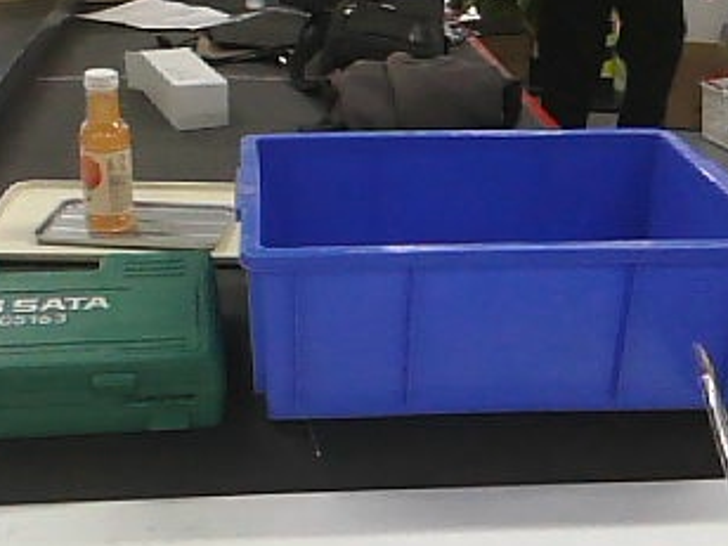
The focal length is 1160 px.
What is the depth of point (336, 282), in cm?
98.6
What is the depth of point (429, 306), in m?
0.997
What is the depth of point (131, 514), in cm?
100.4
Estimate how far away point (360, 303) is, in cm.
99.6
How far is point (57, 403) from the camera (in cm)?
100.2
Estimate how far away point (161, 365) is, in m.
1.015
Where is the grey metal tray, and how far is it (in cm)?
(195, 225), 148.9 cm
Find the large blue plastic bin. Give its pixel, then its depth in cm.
(466, 273), 97.2 cm
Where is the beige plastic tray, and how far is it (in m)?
(10, 223), 1.489 m
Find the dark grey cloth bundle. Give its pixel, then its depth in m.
(410, 88), 1.706 m
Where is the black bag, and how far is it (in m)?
(405, 20), 2.217 m
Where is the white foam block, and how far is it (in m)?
(185, 86), 1.883 m
